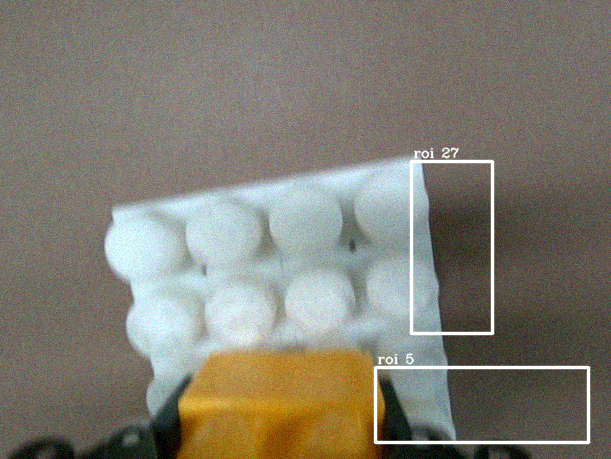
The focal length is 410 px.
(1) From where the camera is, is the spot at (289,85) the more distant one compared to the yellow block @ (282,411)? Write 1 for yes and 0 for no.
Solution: 1
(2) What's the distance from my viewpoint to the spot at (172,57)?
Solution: 0.159 metres.
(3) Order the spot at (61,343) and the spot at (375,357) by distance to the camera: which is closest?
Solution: The spot at (375,357).
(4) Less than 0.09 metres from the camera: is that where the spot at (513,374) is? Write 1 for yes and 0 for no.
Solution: 0
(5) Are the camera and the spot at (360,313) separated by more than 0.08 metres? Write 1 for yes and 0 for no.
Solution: 1
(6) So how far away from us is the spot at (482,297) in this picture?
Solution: 0.172 metres.
